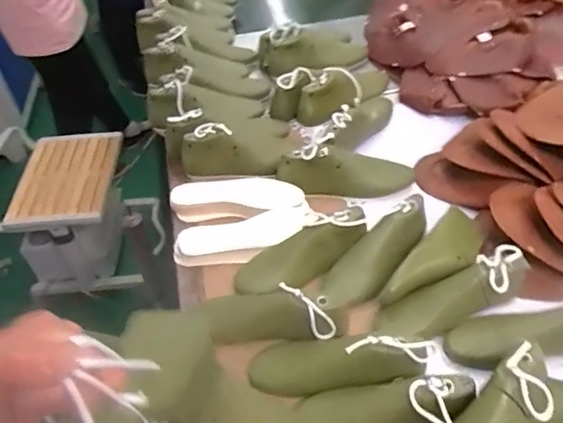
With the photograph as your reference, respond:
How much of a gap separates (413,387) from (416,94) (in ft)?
2.372

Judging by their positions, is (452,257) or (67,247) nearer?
(452,257)

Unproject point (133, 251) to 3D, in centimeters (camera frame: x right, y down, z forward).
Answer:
(-51.0, 13.6, 172.0)

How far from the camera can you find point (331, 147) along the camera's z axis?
36.73 inches

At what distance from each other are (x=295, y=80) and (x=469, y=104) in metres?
0.377

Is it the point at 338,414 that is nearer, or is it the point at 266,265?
the point at 338,414

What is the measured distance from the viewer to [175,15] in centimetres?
131.9

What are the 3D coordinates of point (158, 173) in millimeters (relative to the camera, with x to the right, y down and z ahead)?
(-509, -155, 2058)

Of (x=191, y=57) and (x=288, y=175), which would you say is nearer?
(x=288, y=175)

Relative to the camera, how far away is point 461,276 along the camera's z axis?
2.505 feet

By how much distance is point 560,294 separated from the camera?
0.831 metres

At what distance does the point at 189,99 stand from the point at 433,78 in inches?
21.60

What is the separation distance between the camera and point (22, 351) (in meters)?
0.252

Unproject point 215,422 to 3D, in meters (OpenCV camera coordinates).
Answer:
(-0.054, 0.171, 0.407)

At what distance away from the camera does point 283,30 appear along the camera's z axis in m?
1.216

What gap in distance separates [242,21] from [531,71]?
2.645ft

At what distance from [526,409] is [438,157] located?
0.535 meters

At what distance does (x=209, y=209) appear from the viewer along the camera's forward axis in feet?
3.011

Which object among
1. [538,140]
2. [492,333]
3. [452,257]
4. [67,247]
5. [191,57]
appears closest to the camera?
[492,333]

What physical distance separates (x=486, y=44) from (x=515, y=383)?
79.8 cm

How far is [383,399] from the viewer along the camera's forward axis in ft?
2.091

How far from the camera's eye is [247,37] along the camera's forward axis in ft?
4.595

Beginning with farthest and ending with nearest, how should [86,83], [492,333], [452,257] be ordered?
[86,83] > [452,257] > [492,333]
